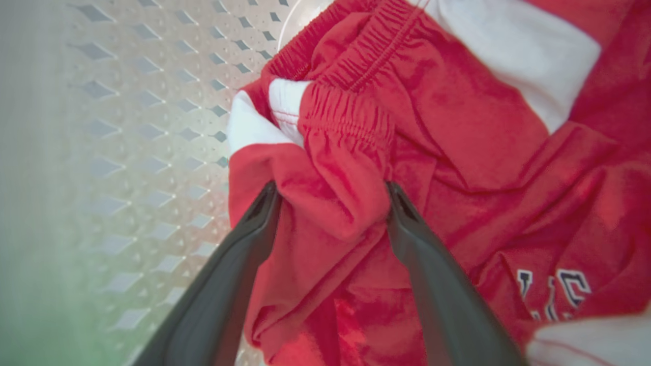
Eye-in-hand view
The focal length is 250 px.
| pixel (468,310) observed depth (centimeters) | 6 |
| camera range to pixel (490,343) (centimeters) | 5 |
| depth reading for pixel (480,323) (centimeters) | 6 |
